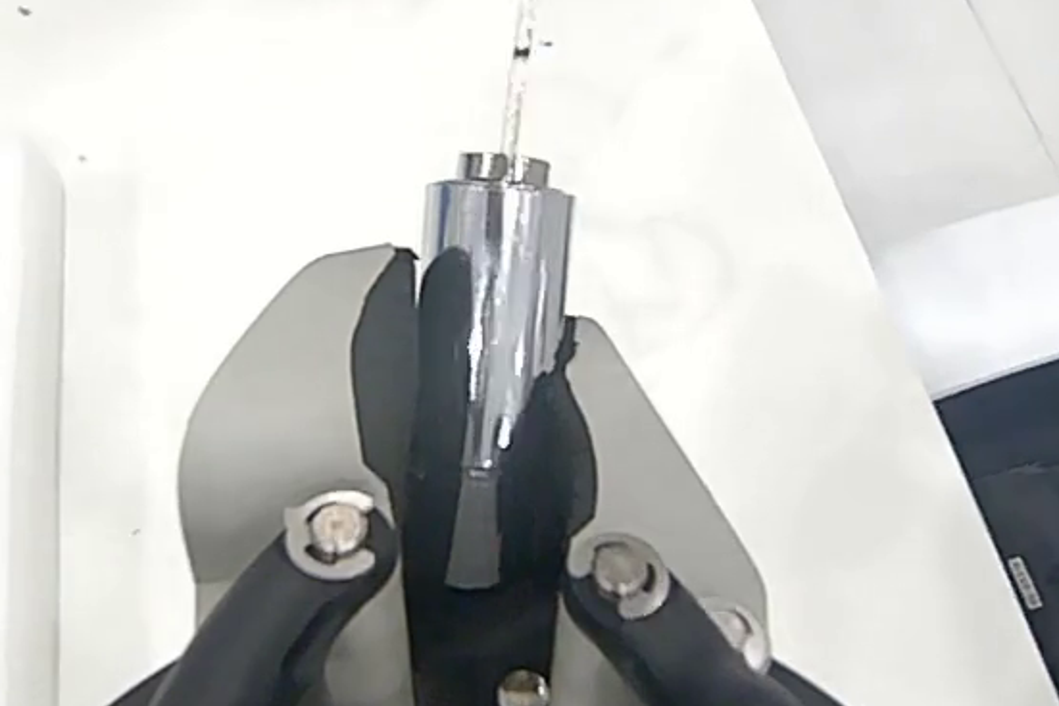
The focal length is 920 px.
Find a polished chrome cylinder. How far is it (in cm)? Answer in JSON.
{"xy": [498, 233], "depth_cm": 10.9}
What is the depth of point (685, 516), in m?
0.09
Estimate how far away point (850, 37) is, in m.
1.25
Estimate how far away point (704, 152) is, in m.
0.44
